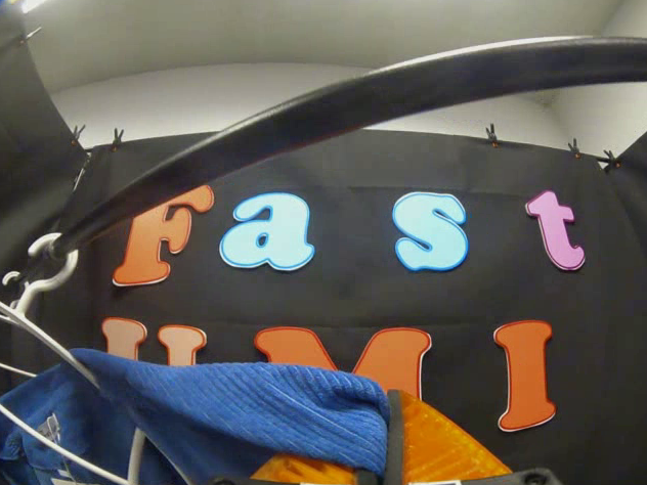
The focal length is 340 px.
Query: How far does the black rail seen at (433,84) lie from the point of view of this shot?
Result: 0.084 m
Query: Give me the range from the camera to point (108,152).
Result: 0.842 m
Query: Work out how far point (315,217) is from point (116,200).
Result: 0.618 m
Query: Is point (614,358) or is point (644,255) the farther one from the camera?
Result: Point (644,255)
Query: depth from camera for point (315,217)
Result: 0.761 m
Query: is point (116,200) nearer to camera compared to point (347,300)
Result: Yes
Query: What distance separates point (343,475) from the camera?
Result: 0.075 m
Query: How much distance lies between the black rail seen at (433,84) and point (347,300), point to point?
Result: 0.598 m
